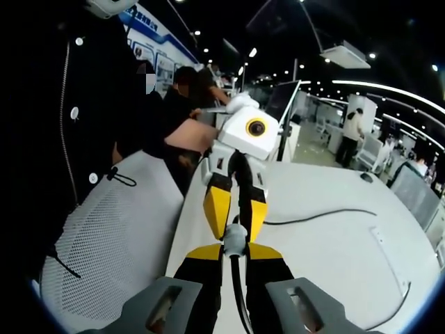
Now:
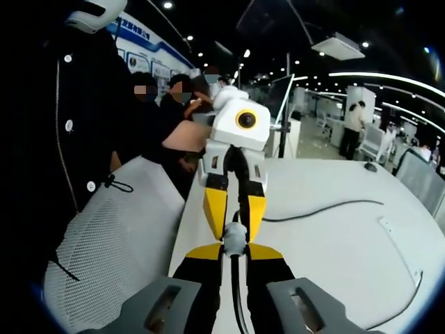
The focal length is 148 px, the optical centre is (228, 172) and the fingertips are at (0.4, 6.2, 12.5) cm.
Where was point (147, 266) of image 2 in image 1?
[145, 263]
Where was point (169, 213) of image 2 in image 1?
[168, 209]
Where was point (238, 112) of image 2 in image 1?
[249, 119]
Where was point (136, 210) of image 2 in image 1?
[136, 205]
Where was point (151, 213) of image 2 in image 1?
[151, 209]
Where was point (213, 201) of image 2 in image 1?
[218, 201]
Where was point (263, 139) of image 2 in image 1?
[269, 148]
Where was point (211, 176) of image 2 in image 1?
[216, 176]
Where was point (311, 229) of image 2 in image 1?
[307, 233]
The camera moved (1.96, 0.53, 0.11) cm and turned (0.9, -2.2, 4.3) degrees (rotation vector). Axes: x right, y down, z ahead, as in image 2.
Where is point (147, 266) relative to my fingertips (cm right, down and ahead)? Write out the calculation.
In image 1: (145, 263)
Lens distortion: too large to triangulate
Estimated depth ≈ 20.2 cm
Right of the camera ≈ -14.9 cm
Down from the camera ≈ 17.2 cm
From the fingertips = (right, down, depth) - fingertips = (-14.9, 17.2, 20.2) - (0.4, 6.2, 12.5) = (-15.3, 11.0, 7.7) cm
Between the fingers? no
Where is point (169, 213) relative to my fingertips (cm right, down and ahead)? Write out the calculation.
In image 1: (168, 209)
Lens distortion: small
With the camera's turn undone = (168, 209) rotated by (-0.9, 2.2, -4.3) degrees = (177, 215)
Parallax in x = 177 - 169 = 8 px, too small to triangulate
Estimated depth ≈ 32.9 cm
Right of the camera ≈ -14.4 cm
Down from the camera ≈ 9.8 cm
From the fingertips = (right, down, depth) - fingertips = (-14.4, 9.8, 32.9) - (0.4, 6.2, 12.5) = (-14.8, 3.6, 20.4) cm
Between the fingers? no
